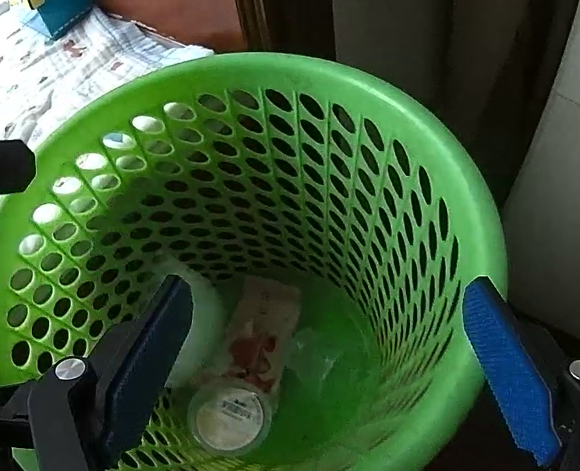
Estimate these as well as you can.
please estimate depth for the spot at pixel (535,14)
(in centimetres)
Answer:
44.6 cm.
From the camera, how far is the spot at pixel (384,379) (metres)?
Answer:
0.323 m.
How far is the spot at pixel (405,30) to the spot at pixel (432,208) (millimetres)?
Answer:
357 mm.
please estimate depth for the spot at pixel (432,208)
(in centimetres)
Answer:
21.9 cm.
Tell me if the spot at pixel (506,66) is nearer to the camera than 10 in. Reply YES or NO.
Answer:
NO.
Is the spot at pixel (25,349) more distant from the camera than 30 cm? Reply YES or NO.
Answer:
NO.
